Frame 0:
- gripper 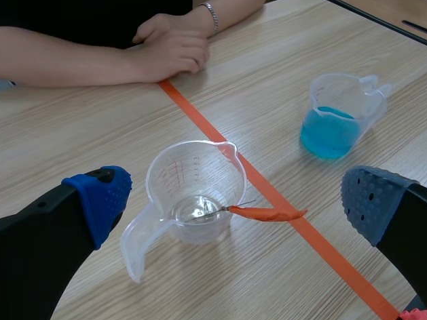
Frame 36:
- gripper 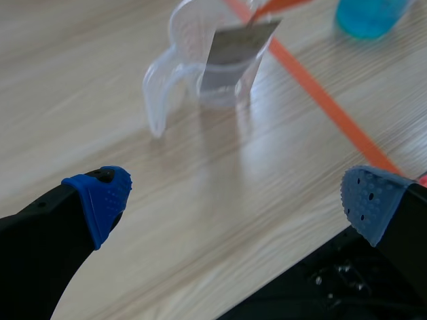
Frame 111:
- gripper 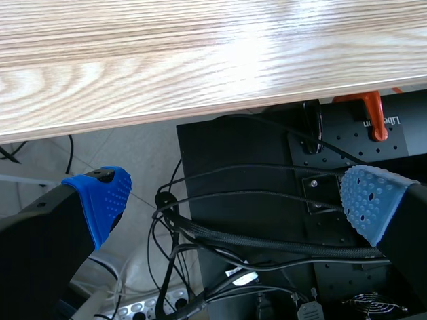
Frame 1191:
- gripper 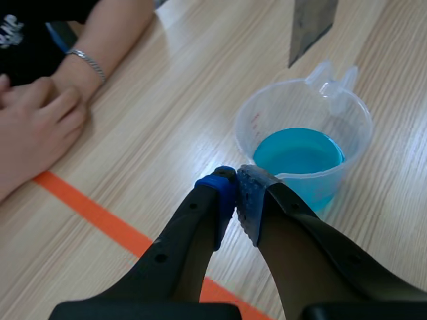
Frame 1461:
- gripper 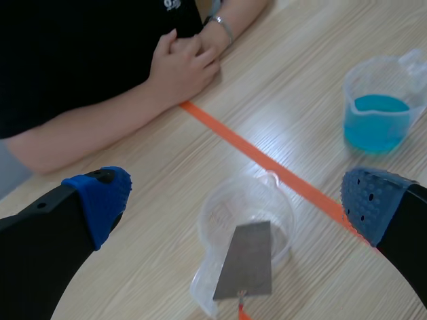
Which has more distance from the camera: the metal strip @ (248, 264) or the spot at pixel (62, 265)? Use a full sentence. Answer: Out of the spot at pixel (62, 265) and the metal strip @ (248, 264), the one further from the camera is the metal strip @ (248, 264).
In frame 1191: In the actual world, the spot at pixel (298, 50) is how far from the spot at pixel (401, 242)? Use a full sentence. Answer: Taking depth into account, the spot at pixel (298, 50) and the spot at pixel (401, 242) are 17.6 cm apart.
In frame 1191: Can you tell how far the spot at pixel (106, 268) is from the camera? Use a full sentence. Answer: The z-distance from the camera to the spot at pixel (106, 268) is 25.2 cm.
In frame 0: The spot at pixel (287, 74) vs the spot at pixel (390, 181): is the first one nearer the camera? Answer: No
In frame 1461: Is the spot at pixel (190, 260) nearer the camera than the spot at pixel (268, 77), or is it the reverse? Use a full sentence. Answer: Depth-wise, of the spot at pixel (190, 260) and the spot at pixel (268, 77), the nearer is the spot at pixel (190, 260).
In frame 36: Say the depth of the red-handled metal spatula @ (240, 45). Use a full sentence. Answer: The range from the camera to the red-handled metal spatula @ (240, 45) is 21.0 cm.
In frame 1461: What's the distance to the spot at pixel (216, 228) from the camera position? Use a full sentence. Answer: The spot at pixel (216, 228) appears at a camera distance of 29.5 cm.
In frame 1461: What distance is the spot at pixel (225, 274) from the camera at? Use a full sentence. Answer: The camera sees the spot at pixel (225, 274) at a depth of 22.0 cm.
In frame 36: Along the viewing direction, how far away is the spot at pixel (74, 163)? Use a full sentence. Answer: From the look of it, the spot at pixel (74, 163) is 28.2 cm from the camera.
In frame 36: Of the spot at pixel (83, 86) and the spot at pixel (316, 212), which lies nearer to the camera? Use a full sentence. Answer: Of the spot at pixel (83, 86) and the spot at pixel (316, 212), the camera is closer to the spot at pixel (316, 212).
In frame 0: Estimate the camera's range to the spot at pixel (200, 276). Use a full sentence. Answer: The distance between the lens and the spot at pixel (200, 276) is 27.7 cm.
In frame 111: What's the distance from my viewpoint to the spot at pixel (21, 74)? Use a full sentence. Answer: The picture puts the spot at pixel (21, 74) at a depth of 14.3 cm.
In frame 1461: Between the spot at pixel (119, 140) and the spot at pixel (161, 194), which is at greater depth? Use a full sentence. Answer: Ranking the spot at pixel (119, 140) and the spot at pixel (161, 194) by depth, the farther comes out as the spot at pixel (119, 140).
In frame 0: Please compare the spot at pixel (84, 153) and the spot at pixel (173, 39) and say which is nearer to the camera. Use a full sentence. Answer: Between the spot at pixel (84, 153) and the spot at pixel (173, 39), the lens is nearest to the spot at pixel (84, 153).
